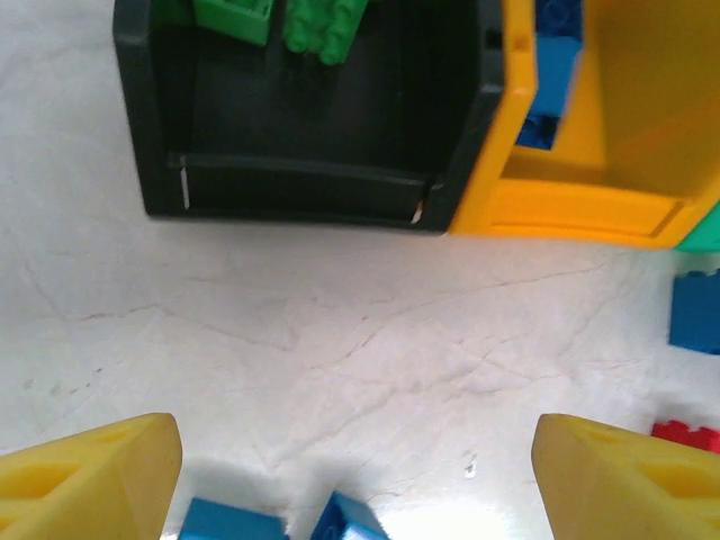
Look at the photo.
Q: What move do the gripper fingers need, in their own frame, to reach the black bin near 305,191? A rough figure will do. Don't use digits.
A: left two centimetres, up three centimetres, forward ten centimetres
